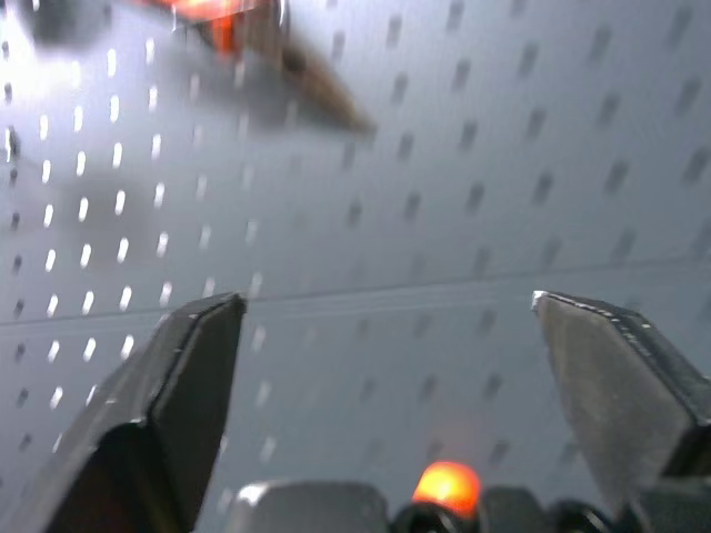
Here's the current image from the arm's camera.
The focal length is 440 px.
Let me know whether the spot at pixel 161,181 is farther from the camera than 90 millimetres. Yes.
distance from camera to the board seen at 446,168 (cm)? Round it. 17 centimetres.
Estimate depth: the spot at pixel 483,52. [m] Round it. 0.17 metres.
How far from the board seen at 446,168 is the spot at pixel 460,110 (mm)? 23 millimetres.
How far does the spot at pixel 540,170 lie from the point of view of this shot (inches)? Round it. 6 inches.
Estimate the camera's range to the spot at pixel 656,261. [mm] 150 millimetres.
